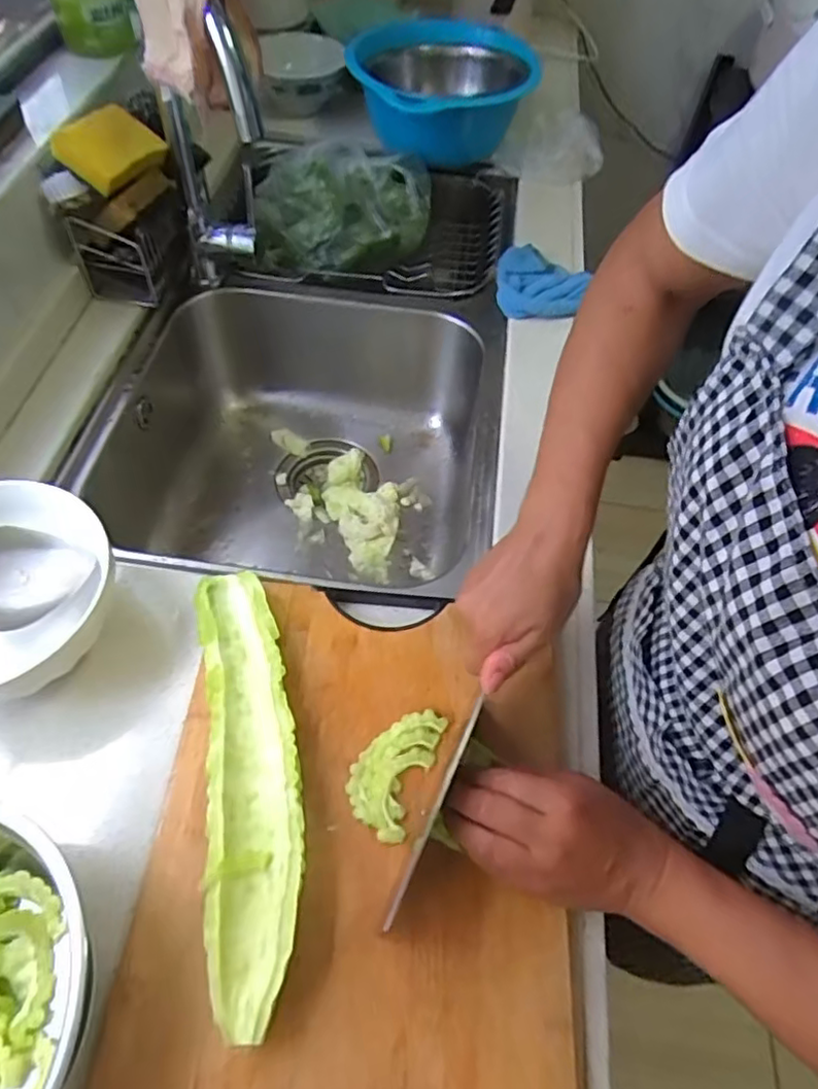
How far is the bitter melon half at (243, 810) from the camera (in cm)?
44.4
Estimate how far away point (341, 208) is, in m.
0.803
